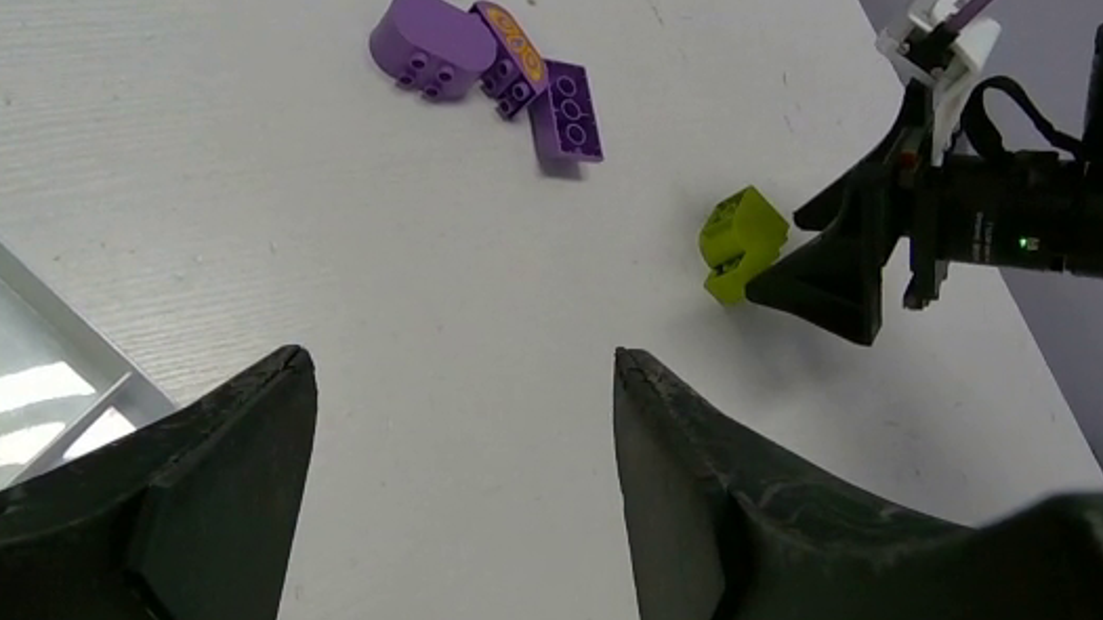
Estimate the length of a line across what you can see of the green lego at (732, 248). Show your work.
Actual span ≈ 6.6 cm
Opposite edges: (704, 283), (770, 204)
Span in the image = √((770 - 704)² + (283 - 204)²) = 103 px
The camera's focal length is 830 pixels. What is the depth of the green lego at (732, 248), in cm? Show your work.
Depth = focal length · actual span / span in the image = 830 · 6.6 / 103 = 53.2 cm
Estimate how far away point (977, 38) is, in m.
0.385
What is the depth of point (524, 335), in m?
0.437
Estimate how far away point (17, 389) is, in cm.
30.9
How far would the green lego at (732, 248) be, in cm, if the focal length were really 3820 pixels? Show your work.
Depth = focal length · actual span / span in the image = 3820 · 6.6 / 103 = 244.8 cm
